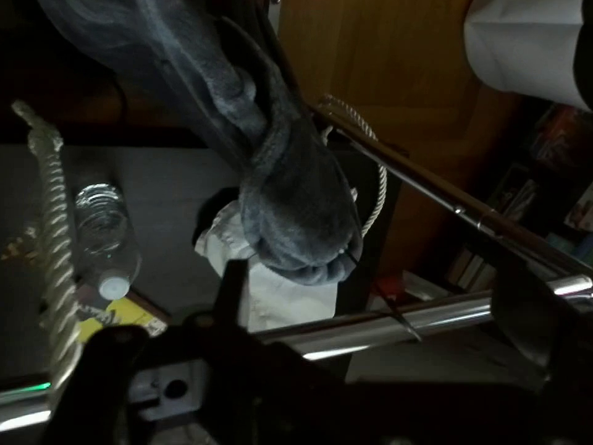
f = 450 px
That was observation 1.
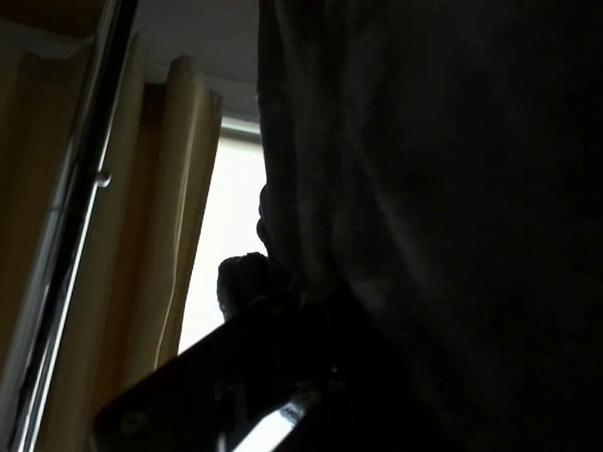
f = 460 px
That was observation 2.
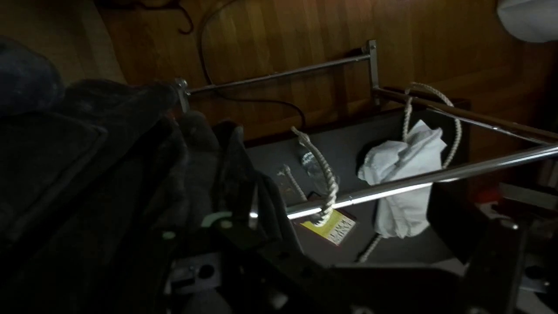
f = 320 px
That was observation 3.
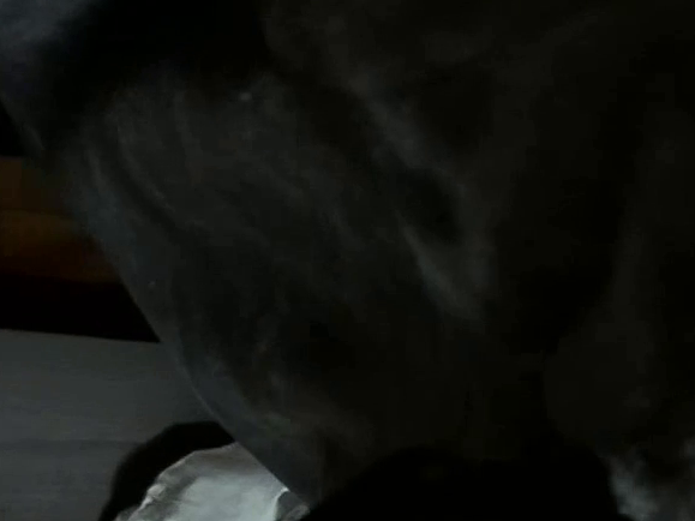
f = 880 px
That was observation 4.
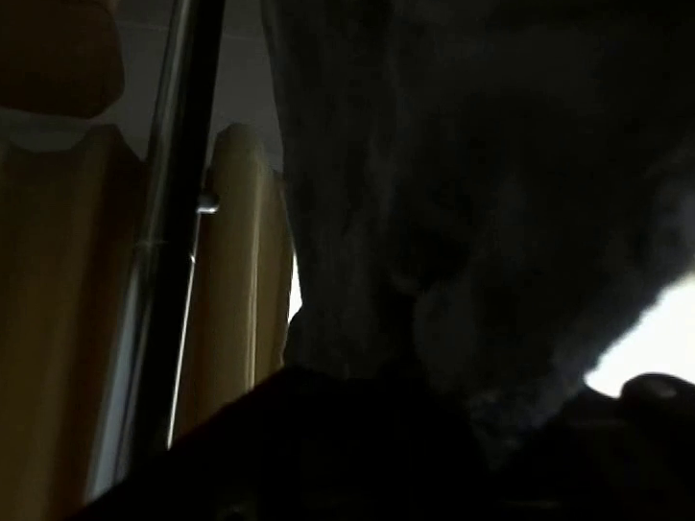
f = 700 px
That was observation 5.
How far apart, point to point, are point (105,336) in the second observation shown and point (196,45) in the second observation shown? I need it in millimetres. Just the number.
876
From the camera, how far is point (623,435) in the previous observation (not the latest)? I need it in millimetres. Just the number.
125
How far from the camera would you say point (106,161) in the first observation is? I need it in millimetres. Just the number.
583
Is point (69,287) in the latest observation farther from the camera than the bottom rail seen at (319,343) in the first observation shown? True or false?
true
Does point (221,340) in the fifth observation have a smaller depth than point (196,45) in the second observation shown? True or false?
true
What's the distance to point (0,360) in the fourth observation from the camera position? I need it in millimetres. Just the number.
591
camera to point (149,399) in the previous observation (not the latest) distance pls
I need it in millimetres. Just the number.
644
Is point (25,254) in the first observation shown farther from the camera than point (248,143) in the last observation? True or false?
false
